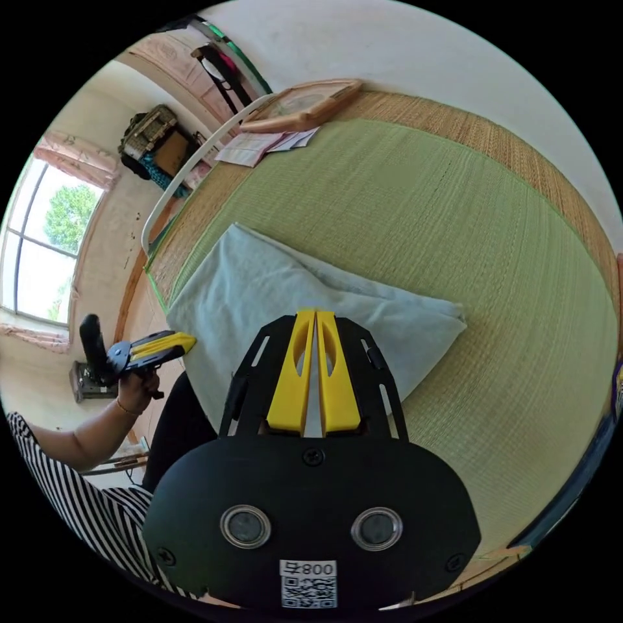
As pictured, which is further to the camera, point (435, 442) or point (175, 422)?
point (175, 422)

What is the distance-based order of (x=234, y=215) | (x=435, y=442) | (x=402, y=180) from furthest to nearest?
(x=234, y=215) → (x=402, y=180) → (x=435, y=442)

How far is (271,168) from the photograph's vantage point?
1.404 ft

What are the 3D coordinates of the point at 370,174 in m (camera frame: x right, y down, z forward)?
(0.126, -0.316, 0.319)

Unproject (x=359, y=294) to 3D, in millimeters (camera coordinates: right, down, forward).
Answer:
(69, -33, 262)

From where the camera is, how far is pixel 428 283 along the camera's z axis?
0.856ft

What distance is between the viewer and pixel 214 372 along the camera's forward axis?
31.4 cm

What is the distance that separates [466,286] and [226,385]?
0.457m

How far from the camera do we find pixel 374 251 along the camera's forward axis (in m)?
0.300

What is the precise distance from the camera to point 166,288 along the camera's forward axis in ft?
1.663

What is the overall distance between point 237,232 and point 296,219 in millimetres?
131

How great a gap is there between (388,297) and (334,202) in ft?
0.797

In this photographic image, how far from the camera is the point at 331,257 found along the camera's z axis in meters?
0.325

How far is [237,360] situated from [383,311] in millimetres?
255

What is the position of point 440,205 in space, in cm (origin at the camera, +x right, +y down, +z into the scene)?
(24.6, -21.5, 25.9)

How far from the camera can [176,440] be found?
0.309 m

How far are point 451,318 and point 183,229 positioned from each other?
82.1 cm

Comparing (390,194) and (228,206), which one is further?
(228,206)

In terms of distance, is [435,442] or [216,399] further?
[216,399]

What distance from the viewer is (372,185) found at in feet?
1.031

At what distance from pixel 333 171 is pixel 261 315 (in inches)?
14.81

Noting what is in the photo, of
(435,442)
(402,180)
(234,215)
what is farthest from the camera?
(234,215)

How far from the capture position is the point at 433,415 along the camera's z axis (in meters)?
0.218
